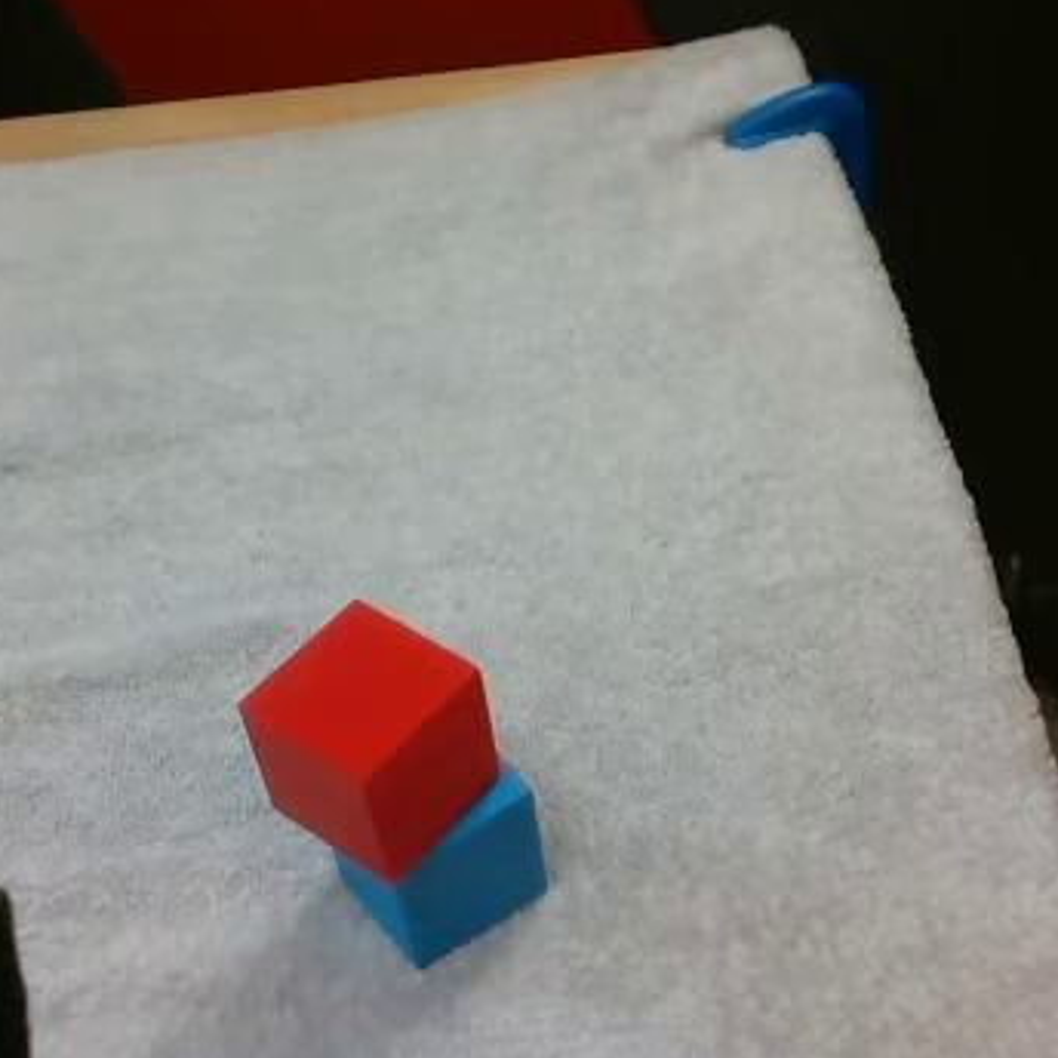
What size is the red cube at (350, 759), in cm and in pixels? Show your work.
Physical span ≈ 5.3 cm
Edge pixels: (294, 819), (454, 652)
Span in the image = √((454 - 294)² + (819 - 652)²) = 231 px
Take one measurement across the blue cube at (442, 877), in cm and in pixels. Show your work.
Physical span ≈ 4.3 cm
Edge pixels: (373, 915), (535, 827)
Span in the image = √((535 - 373)² + (915 - 827)²) = 184 px
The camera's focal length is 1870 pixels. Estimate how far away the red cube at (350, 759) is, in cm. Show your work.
Distance = focal length · physical span / span in the image = 1870 · 5.3 / 231 = 42.9 cm
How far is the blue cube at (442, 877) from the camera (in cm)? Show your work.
Distance = focal length · physical span / span in the image = 1870 · 4.3 / 184 = 43.7 cm
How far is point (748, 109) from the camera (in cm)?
70.4
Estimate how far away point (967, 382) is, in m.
1.199
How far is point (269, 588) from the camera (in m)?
0.536
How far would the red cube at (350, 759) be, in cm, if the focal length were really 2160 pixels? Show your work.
Distance = focal length · physical span / span in the image = 2160 · 5.3 / 231 = 49.6 cm
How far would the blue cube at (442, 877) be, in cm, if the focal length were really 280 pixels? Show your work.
Distance = focal length · physical span / span in the image = 280 · 4.3 / 184 = 6.5 cm
